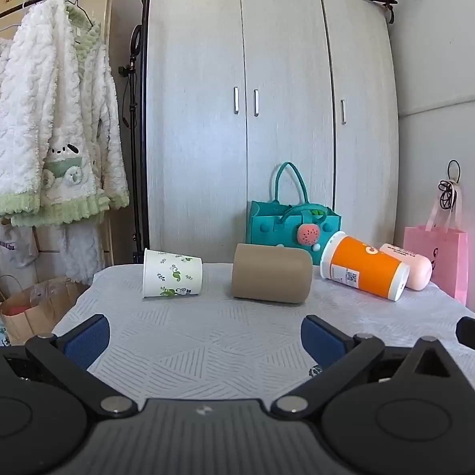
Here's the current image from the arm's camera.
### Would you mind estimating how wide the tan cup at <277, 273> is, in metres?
0.073 m

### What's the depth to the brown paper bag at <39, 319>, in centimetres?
84.8 cm

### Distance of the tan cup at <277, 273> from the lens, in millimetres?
376 mm

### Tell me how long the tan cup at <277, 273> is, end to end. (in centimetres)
10.5 cm

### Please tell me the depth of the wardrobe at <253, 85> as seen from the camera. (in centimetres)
93.9 cm

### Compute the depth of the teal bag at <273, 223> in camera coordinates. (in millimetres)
863 mm

